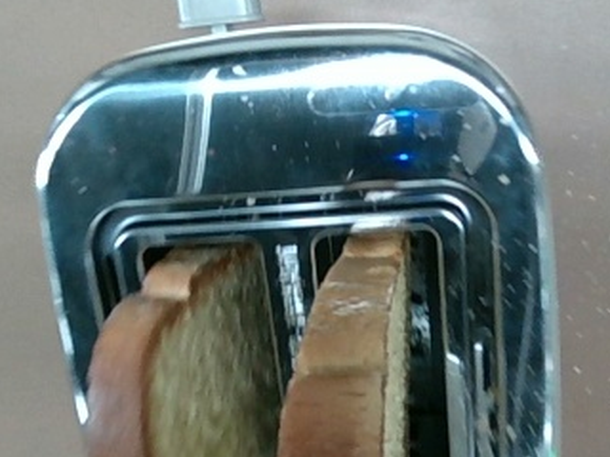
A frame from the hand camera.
Which is closer to the camera if you compare the surface at (559, 130) and the surface at (222, 162)? Answer: the surface at (222, 162)
Can you tell how far the surface at (490, 452) is from the camera? Answer: 0.220 metres
nearer the camera? the surface at (588, 242) or the surface at (534, 362) Answer: the surface at (534, 362)
depth from camera for the surface at (296, 71) Answer: 0.202 metres
Checking: how far is the surface at (437, 181) from my camera right now? Answer: 0.203 metres
